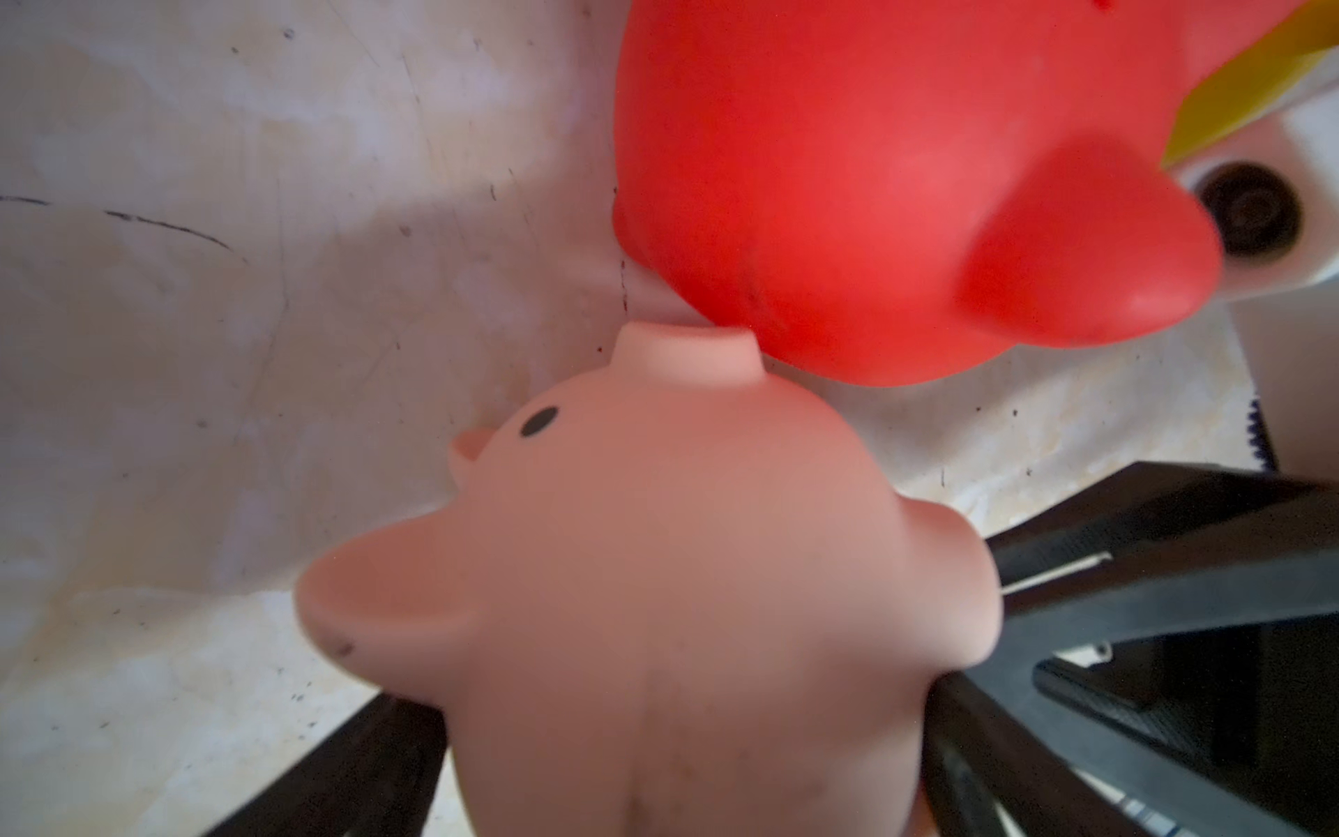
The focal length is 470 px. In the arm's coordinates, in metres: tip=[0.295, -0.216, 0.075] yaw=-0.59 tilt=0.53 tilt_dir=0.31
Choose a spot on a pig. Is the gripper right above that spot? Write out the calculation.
Pig: pixel (895, 187)
Where the gripper would land: (676, 680)
Offset right in the image ≈ 0.026 m
Offset up in the image ≈ 0.085 m
Image right, in the arm's axes = (cos(yaw), sin(yaw)) = (cos(-0.59), sin(-0.59)) = (0.831, -0.556)
Image up, in the arm's axes = (-sin(yaw), cos(yaw)) = (0.556, 0.831)
Move = offset right · image right + offset up · image up = 0.026 · (0.831, -0.556) + 0.085 · (0.556, 0.831) = (0.069, 0.056) m
Target = tip + move = (0.295, -0.216) + (0.069, 0.056) = (0.364, -0.160) m
Distance to move = √(0.069² + 0.056²) = 0.089 m
Lined up (within 0.02 m)? 0.089 ≥ 0.02, so no
